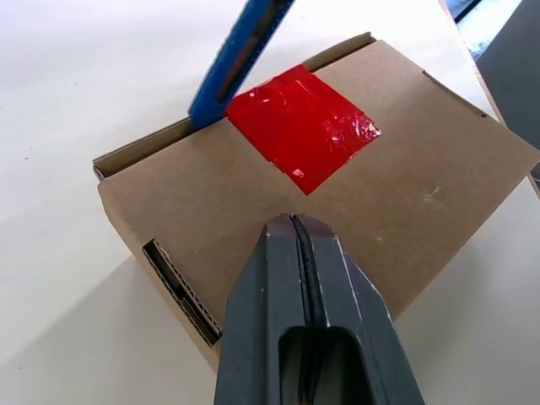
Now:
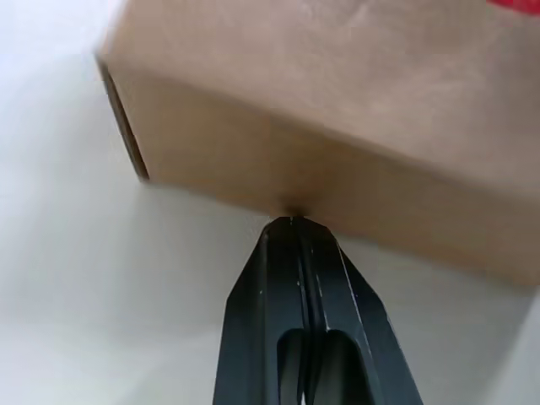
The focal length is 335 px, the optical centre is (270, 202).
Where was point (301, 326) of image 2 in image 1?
on the gripper
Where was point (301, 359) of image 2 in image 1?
on the gripper
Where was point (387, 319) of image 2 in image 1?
on the gripper
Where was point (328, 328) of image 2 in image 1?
on the gripper
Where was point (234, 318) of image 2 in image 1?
on the gripper
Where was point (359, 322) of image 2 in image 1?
on the gripper
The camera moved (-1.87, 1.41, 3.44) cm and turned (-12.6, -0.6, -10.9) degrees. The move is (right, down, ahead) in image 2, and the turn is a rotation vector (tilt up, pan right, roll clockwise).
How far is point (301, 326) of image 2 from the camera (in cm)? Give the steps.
Same point in image 1: it moves with the camera, so can't triangulate
Estimated depth ≈ 5.7 cm
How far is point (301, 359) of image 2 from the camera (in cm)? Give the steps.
Same point in image 1: it moves with the camera, so can't triangulate
Estimated depth ≈ 6.0 cm
